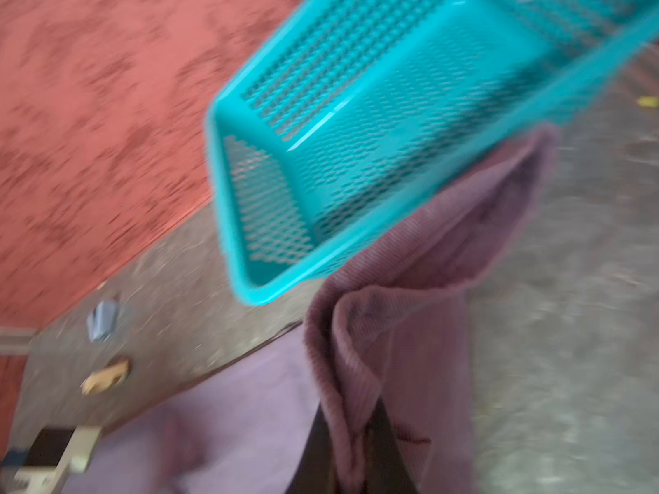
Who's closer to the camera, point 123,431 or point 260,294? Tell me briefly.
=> Point 260,294 is in front.
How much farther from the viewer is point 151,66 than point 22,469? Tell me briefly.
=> Approximately 5.6 cm.
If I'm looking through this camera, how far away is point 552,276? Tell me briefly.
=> Close to 20.3 cm.
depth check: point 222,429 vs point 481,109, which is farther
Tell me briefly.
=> The more distant is point 222,429.
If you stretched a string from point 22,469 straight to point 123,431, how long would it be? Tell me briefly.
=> ~18.0 cm
